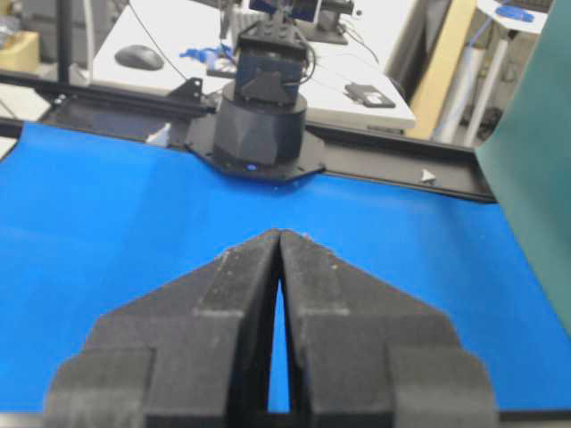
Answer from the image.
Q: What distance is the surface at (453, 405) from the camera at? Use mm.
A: 78 mm
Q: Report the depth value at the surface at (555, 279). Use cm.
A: 66.9 cm
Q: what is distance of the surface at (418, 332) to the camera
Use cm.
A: 8.3 cm
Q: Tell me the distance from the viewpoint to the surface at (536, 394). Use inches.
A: 21.6 in
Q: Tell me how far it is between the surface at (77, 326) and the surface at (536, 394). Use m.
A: 0.427 m
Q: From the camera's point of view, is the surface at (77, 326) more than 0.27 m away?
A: yep
